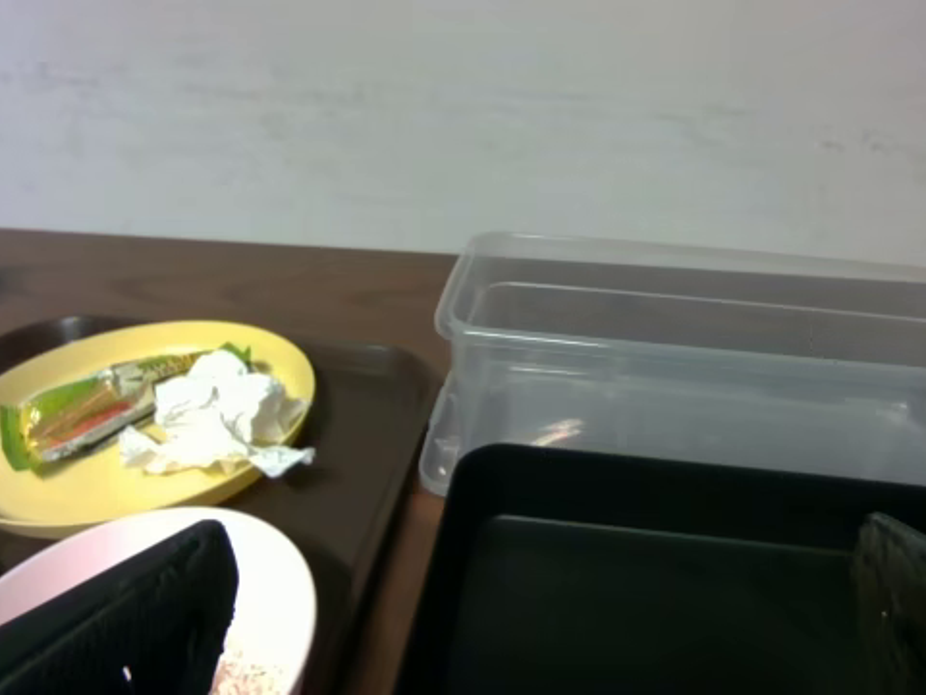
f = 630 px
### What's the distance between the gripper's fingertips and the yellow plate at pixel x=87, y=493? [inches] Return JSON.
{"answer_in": 12.5}

